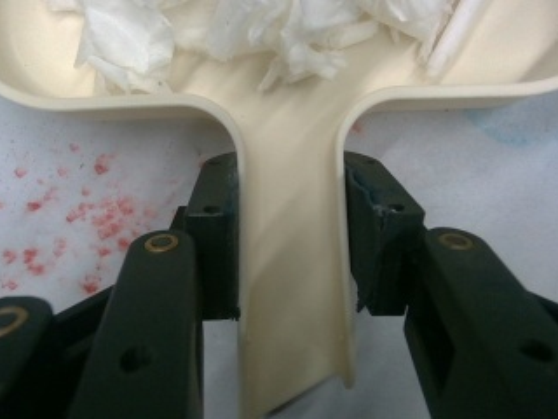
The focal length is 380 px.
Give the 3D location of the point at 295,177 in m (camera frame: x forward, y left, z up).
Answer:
(0.100, -0.004, 0.008)

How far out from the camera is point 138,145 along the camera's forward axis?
0.378 feet

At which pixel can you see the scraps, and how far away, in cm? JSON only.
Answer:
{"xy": [248, 35], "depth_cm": 9.7}

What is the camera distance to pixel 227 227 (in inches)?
2.67

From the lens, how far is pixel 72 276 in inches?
4.52

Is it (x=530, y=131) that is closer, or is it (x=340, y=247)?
(x=340, y=247)

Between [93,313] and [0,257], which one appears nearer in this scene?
[93,313]

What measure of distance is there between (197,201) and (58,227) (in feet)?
0.226

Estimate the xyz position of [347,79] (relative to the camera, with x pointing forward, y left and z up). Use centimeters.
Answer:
(10.3, -1.9, 3.5)

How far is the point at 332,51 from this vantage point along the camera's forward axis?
102 millimetres

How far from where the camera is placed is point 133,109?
0.282ft

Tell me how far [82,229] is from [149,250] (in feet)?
0.215

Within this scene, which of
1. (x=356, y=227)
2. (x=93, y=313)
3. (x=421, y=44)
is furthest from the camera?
(x=421, y=44)

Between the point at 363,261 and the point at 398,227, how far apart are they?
0.042 feet

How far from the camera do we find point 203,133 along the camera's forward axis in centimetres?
11.0

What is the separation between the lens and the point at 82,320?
0.059 m

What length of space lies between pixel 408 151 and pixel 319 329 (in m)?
0.057

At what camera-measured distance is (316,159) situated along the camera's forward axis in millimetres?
101
